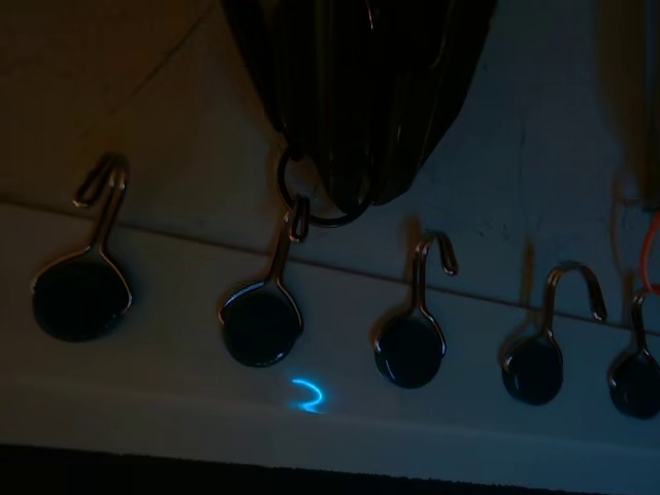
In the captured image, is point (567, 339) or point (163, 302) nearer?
point (163, 302)

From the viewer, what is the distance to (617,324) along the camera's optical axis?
0.138 meters

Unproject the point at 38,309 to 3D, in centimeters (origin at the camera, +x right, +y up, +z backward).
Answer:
(-6.6, -1.3, -9.2)

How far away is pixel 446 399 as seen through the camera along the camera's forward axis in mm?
122

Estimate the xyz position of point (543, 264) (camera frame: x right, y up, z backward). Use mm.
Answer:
(68, -3, -130)

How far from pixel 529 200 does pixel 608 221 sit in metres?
0.033

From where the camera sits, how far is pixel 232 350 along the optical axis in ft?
0.341

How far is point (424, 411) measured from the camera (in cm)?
12.0

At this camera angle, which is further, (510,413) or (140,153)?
(510,413)

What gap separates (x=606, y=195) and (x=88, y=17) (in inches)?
6.17

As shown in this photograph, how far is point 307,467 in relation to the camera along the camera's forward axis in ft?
0.367

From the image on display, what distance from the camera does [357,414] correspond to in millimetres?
115

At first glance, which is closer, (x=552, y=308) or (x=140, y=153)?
(x=140, y=153)

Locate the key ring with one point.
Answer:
(314,196)

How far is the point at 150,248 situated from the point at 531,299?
11.3 centimetres

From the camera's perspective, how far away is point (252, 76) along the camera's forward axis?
94mm

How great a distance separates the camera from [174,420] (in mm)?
103

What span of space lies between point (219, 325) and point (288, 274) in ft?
0.071
